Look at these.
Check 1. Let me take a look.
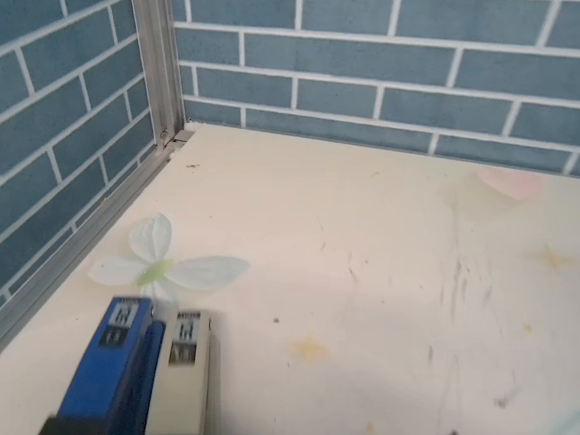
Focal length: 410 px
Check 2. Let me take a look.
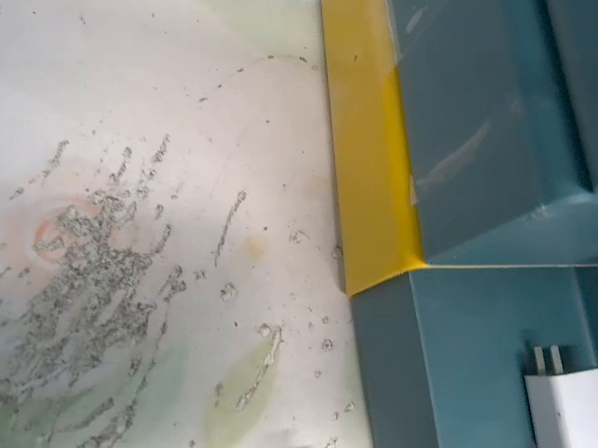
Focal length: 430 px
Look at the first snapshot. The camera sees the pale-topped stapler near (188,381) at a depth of 19 centimetres.
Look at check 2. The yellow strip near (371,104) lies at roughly 20 centimetres from the camera.
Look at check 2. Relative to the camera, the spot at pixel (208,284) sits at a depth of 22 centimetres.
